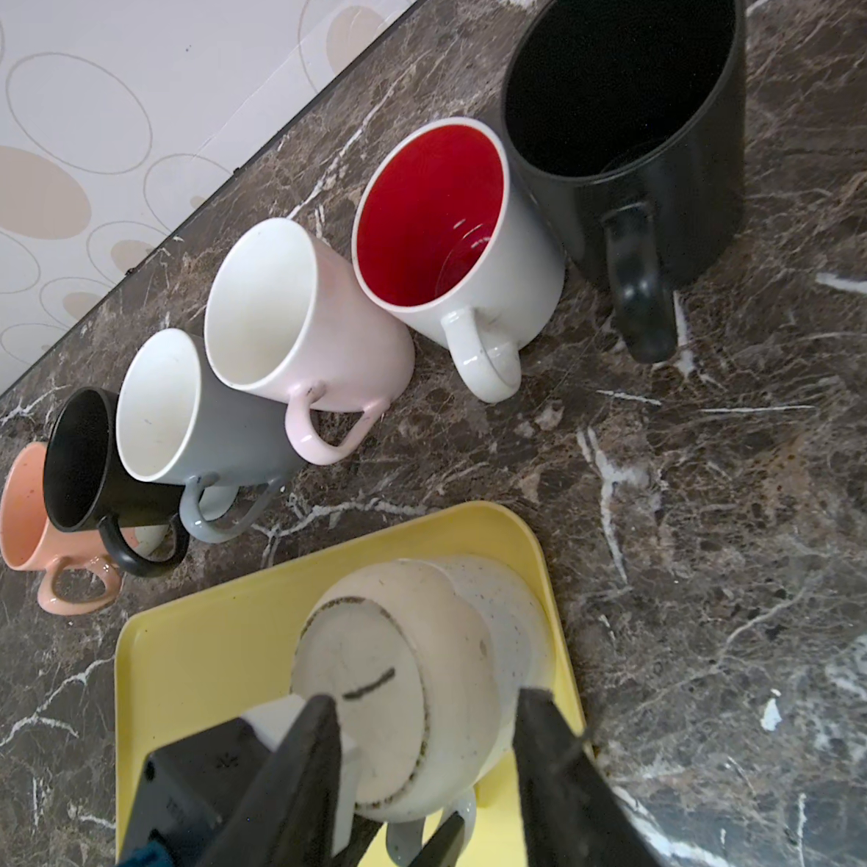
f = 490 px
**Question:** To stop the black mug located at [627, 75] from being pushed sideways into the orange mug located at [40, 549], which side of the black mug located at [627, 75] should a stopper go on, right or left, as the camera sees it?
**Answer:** left

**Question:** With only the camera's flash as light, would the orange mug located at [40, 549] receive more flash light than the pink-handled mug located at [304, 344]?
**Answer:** no

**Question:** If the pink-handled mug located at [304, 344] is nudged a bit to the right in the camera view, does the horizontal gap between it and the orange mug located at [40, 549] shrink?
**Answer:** no

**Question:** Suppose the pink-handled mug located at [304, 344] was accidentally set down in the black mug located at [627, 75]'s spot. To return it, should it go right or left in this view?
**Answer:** left

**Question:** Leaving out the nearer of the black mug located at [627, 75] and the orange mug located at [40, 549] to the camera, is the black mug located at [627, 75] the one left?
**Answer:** no

